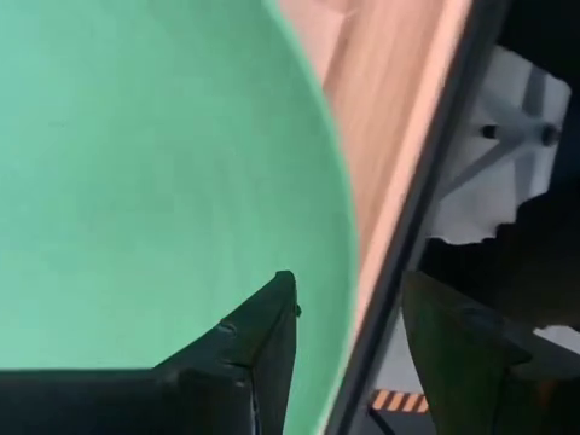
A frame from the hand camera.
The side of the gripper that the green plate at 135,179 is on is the left.
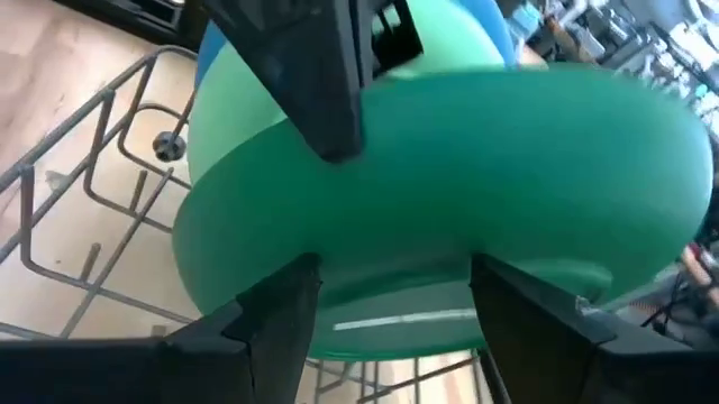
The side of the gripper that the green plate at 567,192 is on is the right.
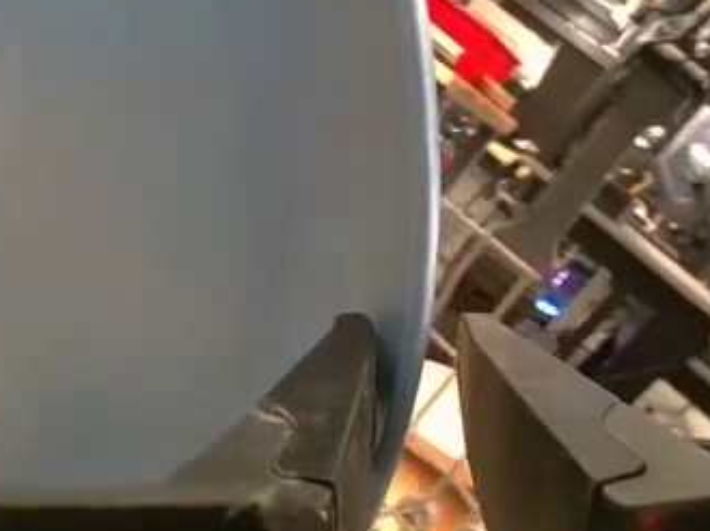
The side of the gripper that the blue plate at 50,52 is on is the left.
